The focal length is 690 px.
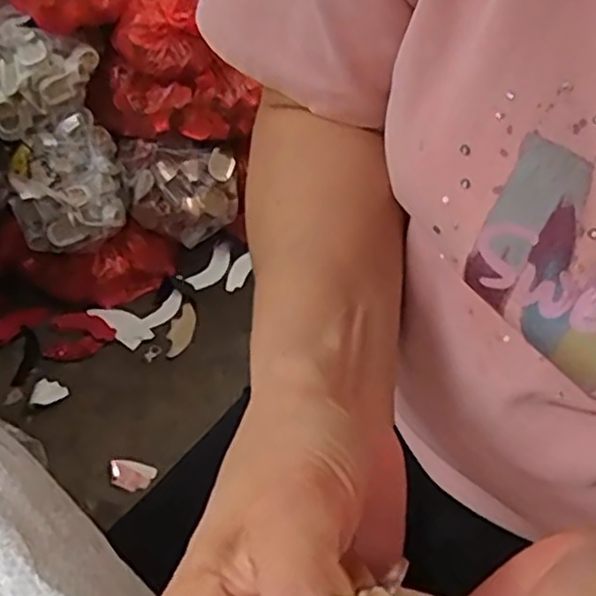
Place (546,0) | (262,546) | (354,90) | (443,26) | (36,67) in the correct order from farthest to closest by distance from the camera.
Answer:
(36,67), (354,90), (443,26), (546,0), (262,546)

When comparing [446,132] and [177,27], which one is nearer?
[446,132]

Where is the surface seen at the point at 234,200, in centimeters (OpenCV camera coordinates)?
(-11.1, -17.0, 119.7)

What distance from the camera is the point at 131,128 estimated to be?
1.156 meters

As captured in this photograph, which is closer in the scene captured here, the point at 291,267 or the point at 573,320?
the point at 573,320

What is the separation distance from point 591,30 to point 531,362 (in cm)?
12.4

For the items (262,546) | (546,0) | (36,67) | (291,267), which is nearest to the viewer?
(262,546)

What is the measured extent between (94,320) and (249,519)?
106.0cm

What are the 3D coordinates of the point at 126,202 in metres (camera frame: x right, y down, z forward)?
(-0.293, -0.164, 1.181)

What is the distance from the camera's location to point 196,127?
1142 millimetres

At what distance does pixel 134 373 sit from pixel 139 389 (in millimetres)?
38

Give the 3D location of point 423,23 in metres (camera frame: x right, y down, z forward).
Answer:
(0.041, -0.089, 0.217)

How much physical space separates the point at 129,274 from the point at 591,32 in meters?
1.070

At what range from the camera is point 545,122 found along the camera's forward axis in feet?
0.673

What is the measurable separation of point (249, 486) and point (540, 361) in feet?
0.432

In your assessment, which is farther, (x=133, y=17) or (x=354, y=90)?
(x=133, y=17)

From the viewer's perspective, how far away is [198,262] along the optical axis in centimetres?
126.9

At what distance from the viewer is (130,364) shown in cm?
115.0

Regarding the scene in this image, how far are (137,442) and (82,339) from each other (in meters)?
0.218

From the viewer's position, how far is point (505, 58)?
0.669 ft

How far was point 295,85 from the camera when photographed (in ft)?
0.988

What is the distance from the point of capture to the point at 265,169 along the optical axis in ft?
1.033

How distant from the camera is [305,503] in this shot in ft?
0.561
